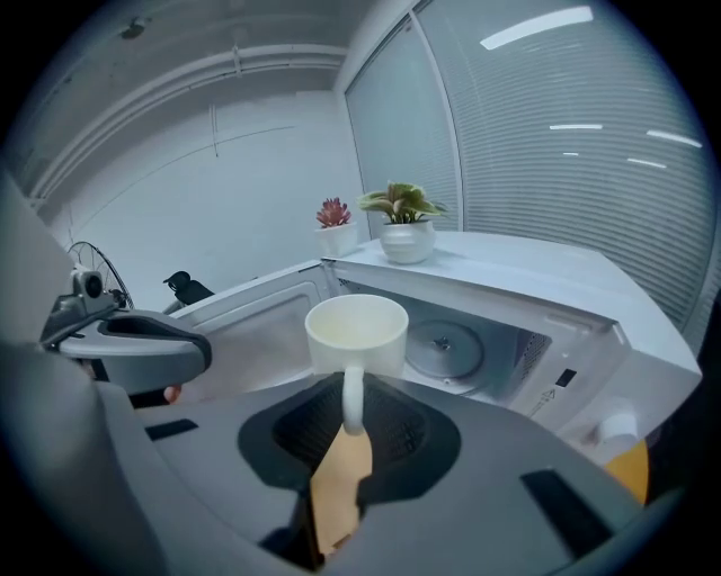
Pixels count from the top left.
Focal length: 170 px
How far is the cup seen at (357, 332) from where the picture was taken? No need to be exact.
Approx. 149 millimetres.

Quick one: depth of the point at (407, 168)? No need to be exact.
Approx. 997 millimetres.

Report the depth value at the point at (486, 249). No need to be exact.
Approx. 195 millimetres.

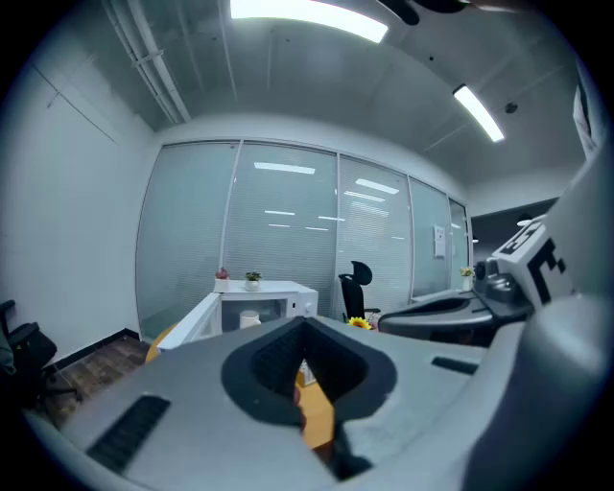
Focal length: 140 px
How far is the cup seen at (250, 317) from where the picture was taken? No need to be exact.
Approx. 543 millimetres.

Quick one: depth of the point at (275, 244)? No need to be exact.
Approx. 1342 millimetres.

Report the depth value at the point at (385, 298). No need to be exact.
Approx. 1512 millimetres.

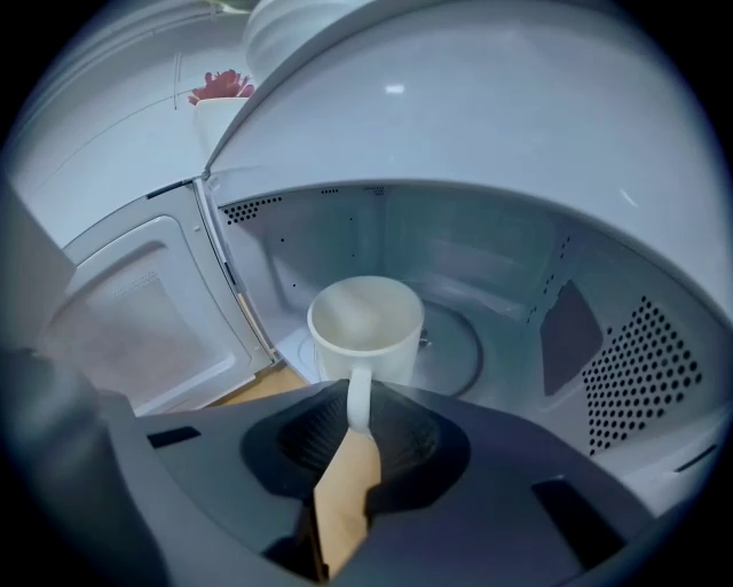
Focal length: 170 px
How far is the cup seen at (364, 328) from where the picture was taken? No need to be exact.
Approx. 150 millimetres.

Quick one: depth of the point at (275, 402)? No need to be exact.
Approx. 71 millimetres.

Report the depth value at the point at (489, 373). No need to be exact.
Approx. 173 millimetres.

